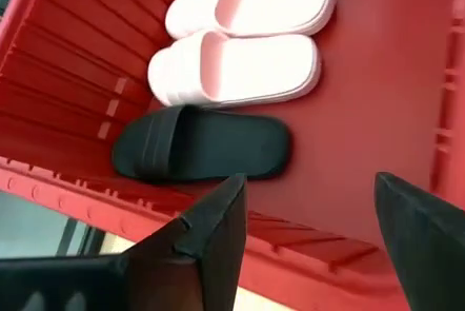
If the robot picked up the black slide near x=187, y=143, it would carry it to the bin near x=398, y=114 by moving it to the right in the frame.
Sliding the bin near x=398, y=114 over to the pink slide near x=243, y=4 would move it in the image in this vertical direction: up.
direction to move the pink slide near x=243, y=4 to reach the bin near x=398, y=114, left or right: right
In this shot, the vertical image direction of the pink slide near x=243, y=4 with respect to the black slide near x=187, y=143 is up.
